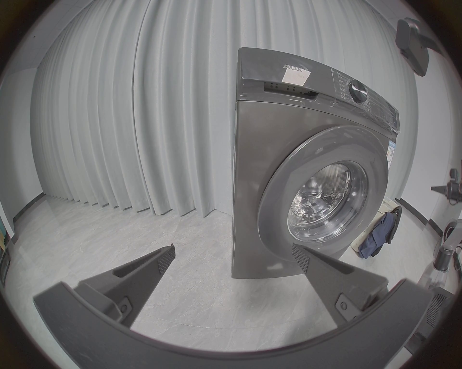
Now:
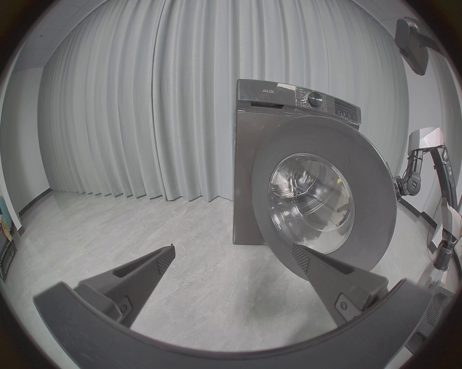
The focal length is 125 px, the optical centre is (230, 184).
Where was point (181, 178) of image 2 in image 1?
[170, 189]
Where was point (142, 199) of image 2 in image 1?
[129, 211]
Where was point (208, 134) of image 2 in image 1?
[201, 136]
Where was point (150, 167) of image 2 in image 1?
[134, 176]
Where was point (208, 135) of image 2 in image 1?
[201, 138]
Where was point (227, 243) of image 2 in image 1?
[224, 275]
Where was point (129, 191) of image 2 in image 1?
[115, 202]
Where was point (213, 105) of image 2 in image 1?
[207, 99]
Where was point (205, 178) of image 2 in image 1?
[198, 189]
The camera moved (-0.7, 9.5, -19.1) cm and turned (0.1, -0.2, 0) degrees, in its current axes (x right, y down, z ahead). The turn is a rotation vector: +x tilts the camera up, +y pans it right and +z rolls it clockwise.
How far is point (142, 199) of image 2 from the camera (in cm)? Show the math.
Same point in image 1: (129, 211)
Lens distortion: too large to triangulate
Depth ≈ 116.1 cm
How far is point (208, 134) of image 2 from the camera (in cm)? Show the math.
Same point in image 1: (201, 136)
Lens distortion: small
Without the rotation = (201, 136) rotated by (-0.1, 0.2, 0) degrees = (201, 136)
Disparity in x = 201 − 208 = -7 px, too small to triangulate
Depth ≈ 93.8 cm
